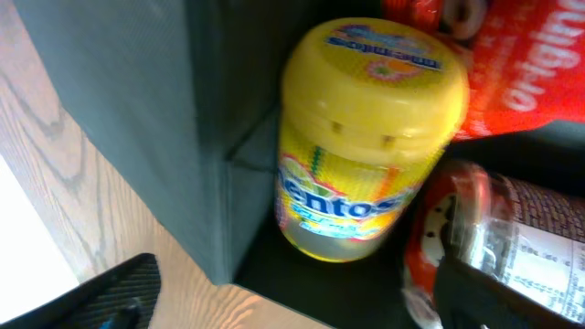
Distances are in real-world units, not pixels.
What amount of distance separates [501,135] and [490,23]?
62 millimetres

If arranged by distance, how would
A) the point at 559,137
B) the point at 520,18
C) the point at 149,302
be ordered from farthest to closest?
the point at 559,137
the point at 149,302
the point at 520,18

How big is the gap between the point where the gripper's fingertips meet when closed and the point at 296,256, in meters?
0.049

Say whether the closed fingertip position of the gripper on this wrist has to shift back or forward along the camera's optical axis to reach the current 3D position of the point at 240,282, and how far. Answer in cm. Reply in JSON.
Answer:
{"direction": "forward", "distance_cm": 3.9}

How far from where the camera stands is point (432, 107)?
0.074m

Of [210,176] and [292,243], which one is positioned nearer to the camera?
[210,176]

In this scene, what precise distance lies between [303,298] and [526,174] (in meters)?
0.111

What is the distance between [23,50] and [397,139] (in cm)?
26.5

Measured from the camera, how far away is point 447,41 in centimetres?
8.5

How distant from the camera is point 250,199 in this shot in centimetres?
11.8

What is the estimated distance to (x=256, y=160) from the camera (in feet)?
0.353

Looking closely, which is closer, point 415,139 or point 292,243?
point 415,139

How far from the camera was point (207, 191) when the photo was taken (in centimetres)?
9.9

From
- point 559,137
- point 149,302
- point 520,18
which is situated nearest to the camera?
point 520,18

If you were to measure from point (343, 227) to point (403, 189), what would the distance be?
0.026 metres

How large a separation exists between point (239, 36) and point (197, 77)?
0.047ft

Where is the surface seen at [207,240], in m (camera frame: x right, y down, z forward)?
(-0.035, 0.031, 0.119)

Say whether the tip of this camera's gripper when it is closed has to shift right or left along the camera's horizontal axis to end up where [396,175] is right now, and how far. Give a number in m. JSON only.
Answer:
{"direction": "right", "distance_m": 0.031}

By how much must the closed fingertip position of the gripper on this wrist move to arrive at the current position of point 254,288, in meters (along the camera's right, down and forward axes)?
(-0.017, 0.022, 0.038)

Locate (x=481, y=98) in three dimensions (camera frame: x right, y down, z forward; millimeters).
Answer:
(51, -18, 81)

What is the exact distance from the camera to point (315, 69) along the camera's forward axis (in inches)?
3.13

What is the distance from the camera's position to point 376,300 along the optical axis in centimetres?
13.2

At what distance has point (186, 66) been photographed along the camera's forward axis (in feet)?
0.229

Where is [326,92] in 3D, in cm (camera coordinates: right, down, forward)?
(0.8, -1.9, 7.8)

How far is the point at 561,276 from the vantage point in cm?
8.3

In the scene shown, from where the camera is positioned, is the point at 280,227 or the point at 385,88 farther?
the point at 280,227

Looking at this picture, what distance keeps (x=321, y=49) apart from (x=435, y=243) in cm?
7.5
